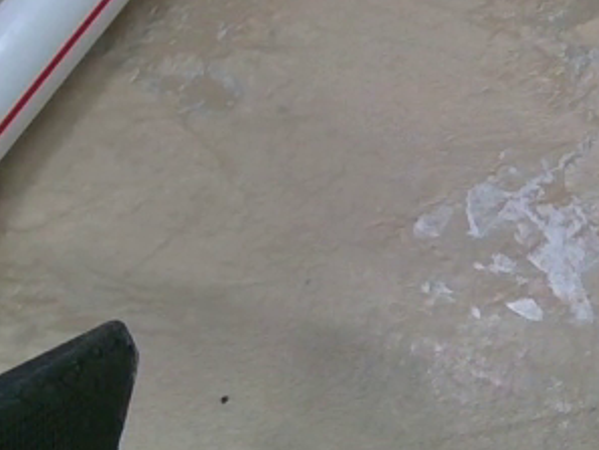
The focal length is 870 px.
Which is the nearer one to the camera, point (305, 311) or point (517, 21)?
point (305, 311)

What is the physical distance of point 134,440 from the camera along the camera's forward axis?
0.205 m

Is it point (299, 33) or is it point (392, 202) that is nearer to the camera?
point (392, 202)

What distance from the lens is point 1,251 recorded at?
242 millimetres

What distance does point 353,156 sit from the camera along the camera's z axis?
228mm

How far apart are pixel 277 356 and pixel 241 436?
2.0 centimetres

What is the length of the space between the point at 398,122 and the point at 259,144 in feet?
0.125

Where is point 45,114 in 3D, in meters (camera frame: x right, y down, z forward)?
(-0.071, -0.032, 0.263)

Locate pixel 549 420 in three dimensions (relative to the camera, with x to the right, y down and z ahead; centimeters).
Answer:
(5.3, 4.2, 18.0)

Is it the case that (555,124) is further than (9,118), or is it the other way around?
(9,118)

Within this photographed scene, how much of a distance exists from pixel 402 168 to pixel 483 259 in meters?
0.034

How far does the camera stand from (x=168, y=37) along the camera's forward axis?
26.7 cm

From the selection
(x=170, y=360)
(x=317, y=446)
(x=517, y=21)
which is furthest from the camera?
(x=517, y=21)

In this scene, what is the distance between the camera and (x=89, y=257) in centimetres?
23.4

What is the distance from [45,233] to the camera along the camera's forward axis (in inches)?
9.52

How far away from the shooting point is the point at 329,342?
0.204m

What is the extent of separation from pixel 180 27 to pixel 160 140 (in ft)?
0.136

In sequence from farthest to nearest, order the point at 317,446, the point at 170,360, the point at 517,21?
the point at 517,21, the point at 170,360, the point at 317,446

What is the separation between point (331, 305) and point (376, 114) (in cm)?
5.6

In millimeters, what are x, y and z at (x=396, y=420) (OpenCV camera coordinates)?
(22, 43, 190)

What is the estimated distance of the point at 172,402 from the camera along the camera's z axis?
0.207 metres

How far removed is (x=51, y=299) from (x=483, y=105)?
0.394 feet

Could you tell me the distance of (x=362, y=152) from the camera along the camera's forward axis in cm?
22.8
